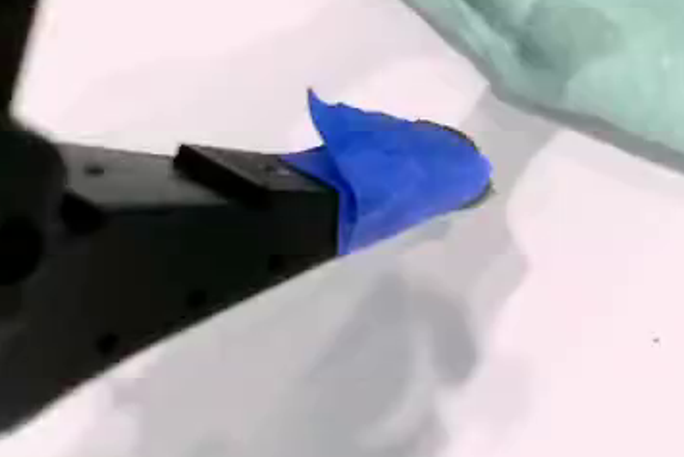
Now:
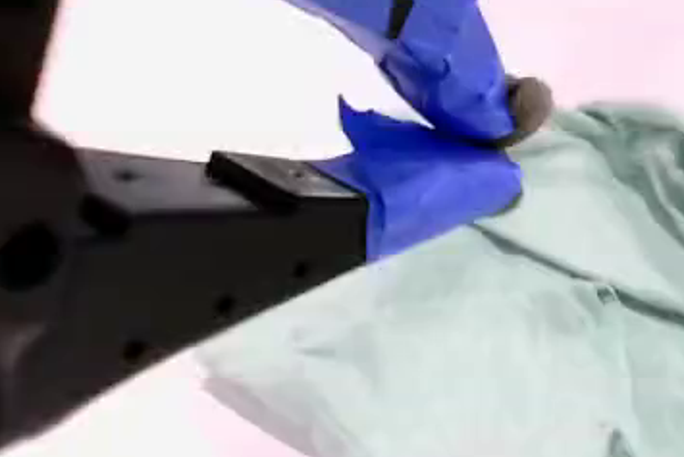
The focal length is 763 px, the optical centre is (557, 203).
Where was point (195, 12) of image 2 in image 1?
out of view
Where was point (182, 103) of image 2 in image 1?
out of view
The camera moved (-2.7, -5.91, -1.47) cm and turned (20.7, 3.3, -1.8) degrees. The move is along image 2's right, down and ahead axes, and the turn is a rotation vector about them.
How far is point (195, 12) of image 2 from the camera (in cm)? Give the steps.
Same point in image 1: out of view, so can't triangulate
Depth ≈ 38.7 cm
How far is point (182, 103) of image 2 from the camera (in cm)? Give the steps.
Same point in image 1: out of view, so can't triangulate
Depth ≈ 33.4 cm
